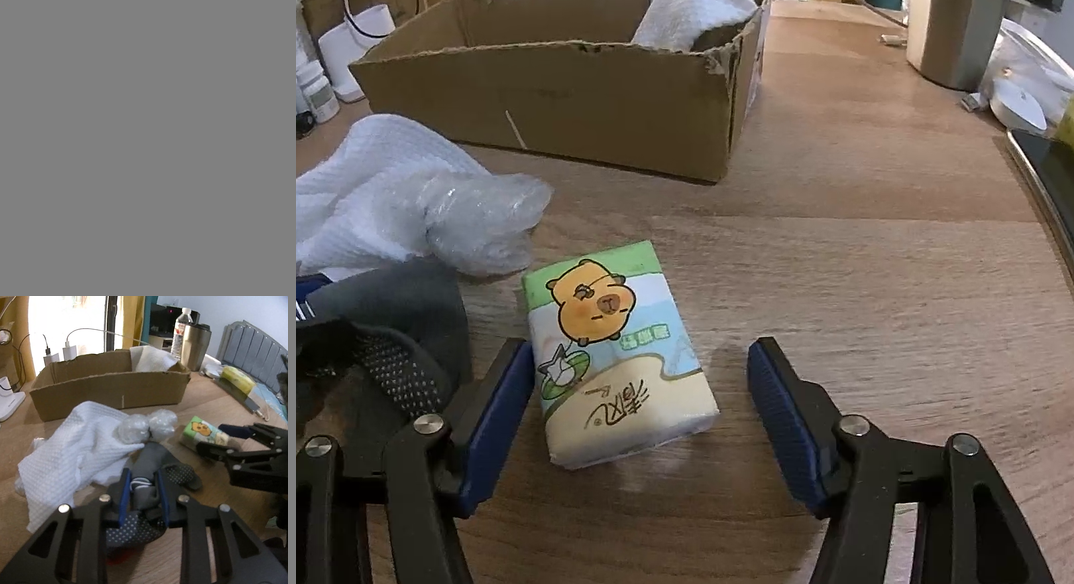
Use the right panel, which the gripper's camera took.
To fit around the cartoon-printed tissue pack at pixel column 616, row 353, the fingers should spread 4.5 centimeters.
The depth of the cartoon-printed tissue pack at pixel column 616, row 353 is 11.0 centimeters.
